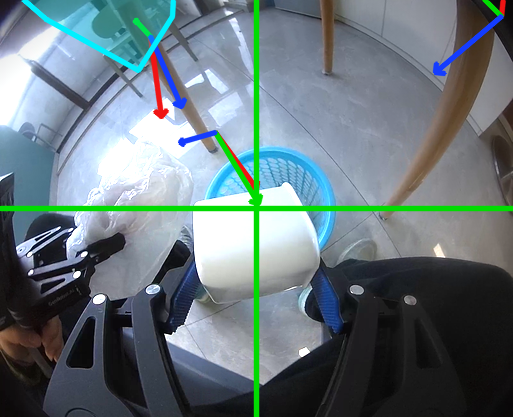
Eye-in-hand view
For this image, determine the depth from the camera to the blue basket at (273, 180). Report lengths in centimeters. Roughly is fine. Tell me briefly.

Roughly 53 centimetres from the viewpoint.

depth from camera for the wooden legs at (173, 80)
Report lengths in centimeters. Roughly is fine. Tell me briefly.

About 37 centimetres from the camera.

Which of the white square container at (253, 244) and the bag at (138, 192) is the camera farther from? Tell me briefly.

The bag is further.

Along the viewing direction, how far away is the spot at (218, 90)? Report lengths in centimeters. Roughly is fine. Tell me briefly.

83 centimetres, roughly.

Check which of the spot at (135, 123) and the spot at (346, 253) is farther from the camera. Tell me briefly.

Probably the spot at (135, 123).

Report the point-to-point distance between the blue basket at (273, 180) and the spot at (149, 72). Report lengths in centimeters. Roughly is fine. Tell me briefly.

I get 143 centimetres.

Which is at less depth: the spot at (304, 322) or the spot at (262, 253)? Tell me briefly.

Should be the spot at (262, 253).

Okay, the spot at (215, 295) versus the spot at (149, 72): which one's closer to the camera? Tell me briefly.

That would be the spot at (215, 295).

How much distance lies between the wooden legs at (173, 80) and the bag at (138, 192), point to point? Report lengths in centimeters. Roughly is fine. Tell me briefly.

Roughly 36 centimetres.

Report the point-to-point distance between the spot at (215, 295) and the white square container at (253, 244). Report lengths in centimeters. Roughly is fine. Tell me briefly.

They're about 3 centimetres apart.

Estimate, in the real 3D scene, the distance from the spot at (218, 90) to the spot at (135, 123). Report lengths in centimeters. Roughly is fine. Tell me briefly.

Approximately 56 centimetres.

